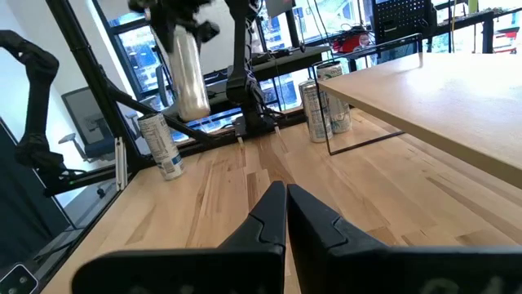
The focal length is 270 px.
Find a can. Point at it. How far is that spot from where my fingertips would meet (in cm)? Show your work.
Where the fingertips would meet: at (292, 191), depth: about 10.9 cm
Can: at (155, 129), depth: about 58.8 cm
Ahead = object depth - fingertip depth = 58.8 - 10.9 = 47.9 cm
Right of the fingertips: about -25.8 cm
Down from the fingertips: about -5.7 cm
Straight-line distance = sqrt(ahead^2 + right^2 + down^2) = sqrt(47.9^2 + (-25.8)^2 + (-5.7)^2) = 54.7 cm
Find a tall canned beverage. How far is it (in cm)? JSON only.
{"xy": [329, 69], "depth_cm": 56.2}
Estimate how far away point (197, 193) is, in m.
0.54
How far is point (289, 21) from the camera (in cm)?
137.3
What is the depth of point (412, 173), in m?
0.41
